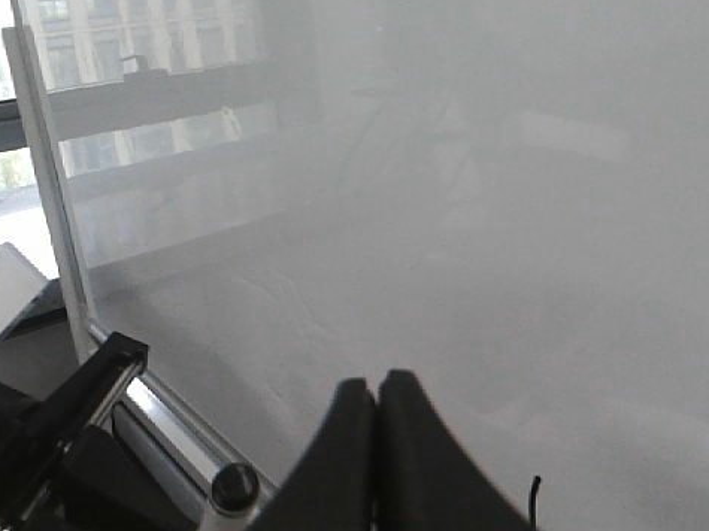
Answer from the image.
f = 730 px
Quick one: point (261, 518) or point (306, 354), which is farther out from the camera? Use a full sentence.
Answer: As for point (306, 354) and point (261, 518), the farther away is point (306, 354).
Give the depth of point (470, 497) relative to the camera. Use a full sentence.
Answer: Looking through the camera, point (470, 497) is about 3.1 inches away.
What depth would a depth sensor at the camera report for point (564, 64)? Use a full sentence.
Answer: The distance from the camera to point (564, 64) comes out to 9.0 inches.
Camera-to-point (579, 231) range? Use a full sentence.
Answer: Measured from the camera, point (579, 231) is 9.4 inches away.
What distance separates point (187, 251) from the camera? Use a full sentence.
Answer: The camera sees point (187, 251) at a depth of 21.1 inches.
Give me the range from the camera to point (342, 33). Use a full sentence.
Answer: Looking through the camera, point (342, 33) is about 12.6 inches away.
